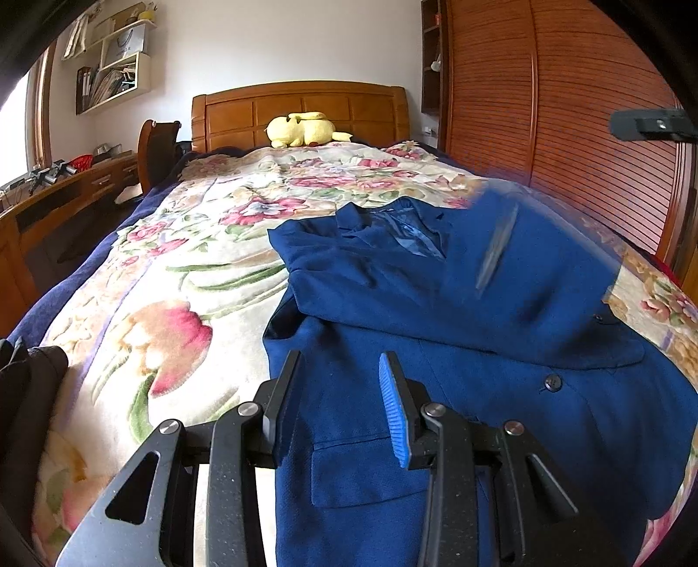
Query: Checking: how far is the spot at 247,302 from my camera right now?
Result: 0.285 metres.
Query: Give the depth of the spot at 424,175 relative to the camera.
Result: 0.840 metres.
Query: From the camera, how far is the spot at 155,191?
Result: 0.766 metres.
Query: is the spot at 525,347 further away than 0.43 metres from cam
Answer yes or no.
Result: No.
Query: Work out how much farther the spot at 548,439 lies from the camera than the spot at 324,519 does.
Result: 0.020 metres.
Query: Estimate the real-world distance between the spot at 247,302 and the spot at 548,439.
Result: 0.311 metres.
